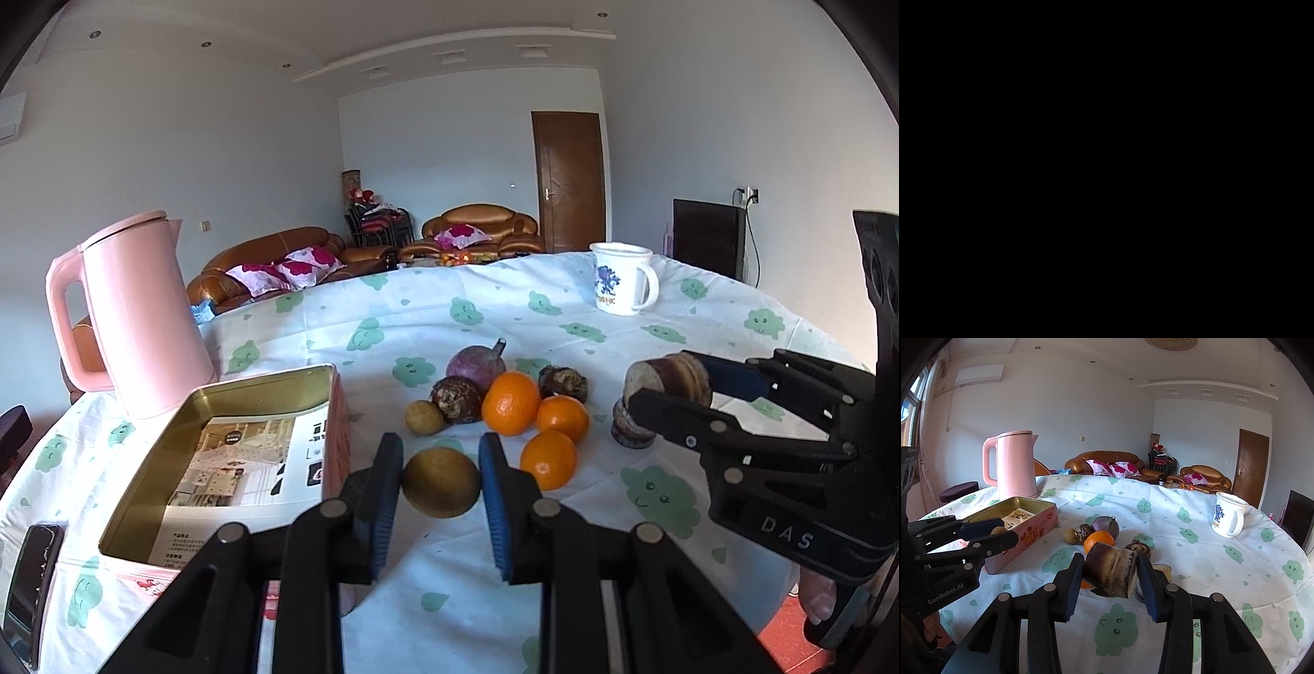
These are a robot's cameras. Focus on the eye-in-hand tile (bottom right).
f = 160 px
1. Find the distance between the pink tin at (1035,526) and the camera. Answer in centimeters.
roughly 27 cm
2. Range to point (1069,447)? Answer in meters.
roughly 2.71 m
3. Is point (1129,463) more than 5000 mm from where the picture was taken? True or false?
false
